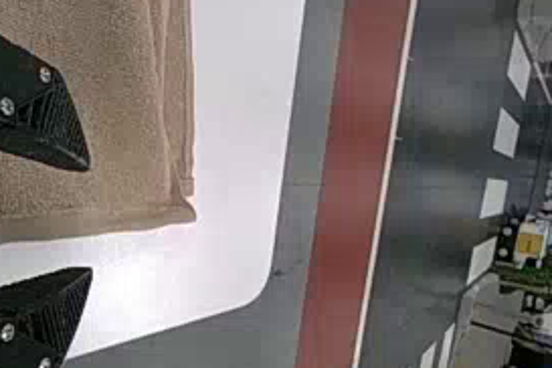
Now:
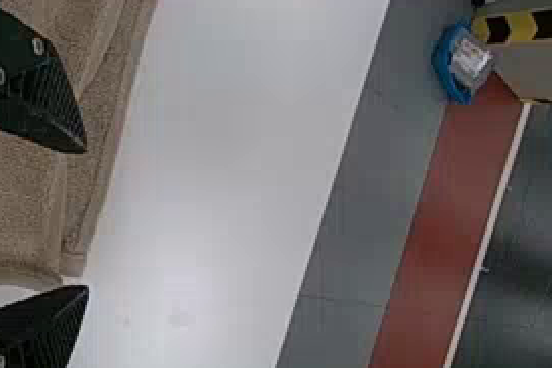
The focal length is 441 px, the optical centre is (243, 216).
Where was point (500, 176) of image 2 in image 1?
[401, 48]
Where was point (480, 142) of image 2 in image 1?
[381, 15]
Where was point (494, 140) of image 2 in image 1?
[393, 12]
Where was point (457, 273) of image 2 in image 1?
[376, 146]
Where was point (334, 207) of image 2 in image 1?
hidden
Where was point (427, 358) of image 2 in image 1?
[360, 227]
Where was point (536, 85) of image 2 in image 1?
out of view
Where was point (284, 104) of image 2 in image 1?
out of view
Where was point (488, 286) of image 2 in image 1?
[402, 154]
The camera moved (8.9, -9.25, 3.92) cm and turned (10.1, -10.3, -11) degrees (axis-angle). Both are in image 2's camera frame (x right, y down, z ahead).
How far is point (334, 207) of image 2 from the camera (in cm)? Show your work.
Same point in image 1: hidden, so can't triangulate
Estimated depth ≈ 165.6 cm
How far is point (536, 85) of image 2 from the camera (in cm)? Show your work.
Same point in image 1: out of view, so can't triangulate
Estimated depth ≈ 229.0 cm
